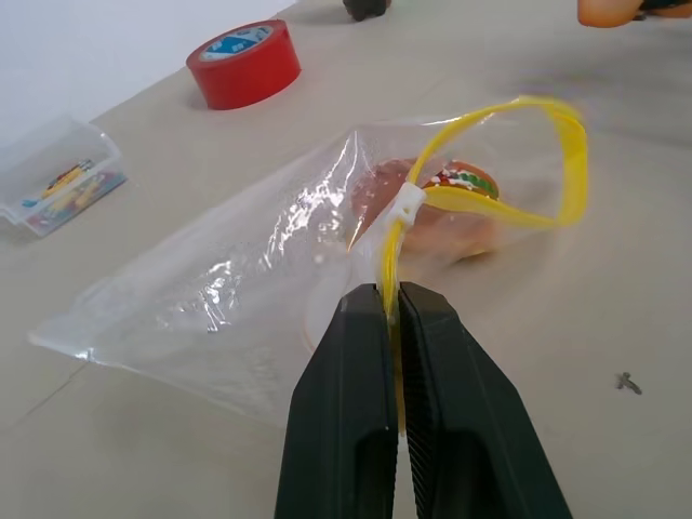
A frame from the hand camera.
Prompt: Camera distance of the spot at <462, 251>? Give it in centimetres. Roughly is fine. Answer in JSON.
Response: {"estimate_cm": 20}

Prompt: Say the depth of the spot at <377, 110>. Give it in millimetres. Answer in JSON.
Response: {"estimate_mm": 333}

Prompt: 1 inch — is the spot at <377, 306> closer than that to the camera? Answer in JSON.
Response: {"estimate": false}

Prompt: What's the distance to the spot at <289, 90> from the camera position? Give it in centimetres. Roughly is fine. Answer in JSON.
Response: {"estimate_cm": 42}

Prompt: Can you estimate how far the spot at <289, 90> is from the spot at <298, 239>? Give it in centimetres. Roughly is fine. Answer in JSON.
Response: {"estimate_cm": 25}

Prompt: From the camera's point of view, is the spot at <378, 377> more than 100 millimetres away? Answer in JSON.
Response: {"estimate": false}

